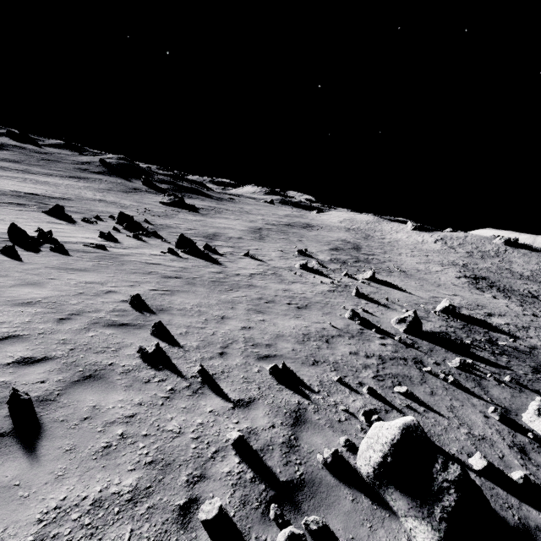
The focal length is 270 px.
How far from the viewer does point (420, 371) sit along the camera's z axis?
1023 cm

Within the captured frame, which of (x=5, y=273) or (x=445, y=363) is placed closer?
(x=5, y=273)

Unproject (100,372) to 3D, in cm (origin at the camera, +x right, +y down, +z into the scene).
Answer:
(-333, 199, 529)

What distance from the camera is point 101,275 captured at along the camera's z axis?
1130cm

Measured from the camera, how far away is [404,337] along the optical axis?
13805mm

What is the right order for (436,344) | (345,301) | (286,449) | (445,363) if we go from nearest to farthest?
(286,449), (445,363), (436,344), (345,301)

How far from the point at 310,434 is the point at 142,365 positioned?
378cm

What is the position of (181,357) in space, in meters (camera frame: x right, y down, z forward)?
(-2.18, 2.14, 6.62)

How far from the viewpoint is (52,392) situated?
4480mm

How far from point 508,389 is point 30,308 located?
1665cm

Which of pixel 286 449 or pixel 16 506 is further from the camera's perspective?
pixel 286 449

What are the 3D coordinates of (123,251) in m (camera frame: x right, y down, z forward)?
(-9.40, -1.22, 17.33)

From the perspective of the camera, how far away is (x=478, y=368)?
12.2 meters

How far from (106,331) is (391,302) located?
18739mm

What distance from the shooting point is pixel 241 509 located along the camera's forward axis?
3484 mm

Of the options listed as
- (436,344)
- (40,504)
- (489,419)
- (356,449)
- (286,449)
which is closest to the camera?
(40,504)

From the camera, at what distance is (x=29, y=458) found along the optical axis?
11.1 ft

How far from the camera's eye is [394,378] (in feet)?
29.6

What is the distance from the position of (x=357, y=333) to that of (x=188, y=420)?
965 centimetres

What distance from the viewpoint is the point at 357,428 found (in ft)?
19.2

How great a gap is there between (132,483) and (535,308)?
4199 centimetres

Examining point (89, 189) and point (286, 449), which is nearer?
point (286, 449)

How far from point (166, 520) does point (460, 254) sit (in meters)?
69.8
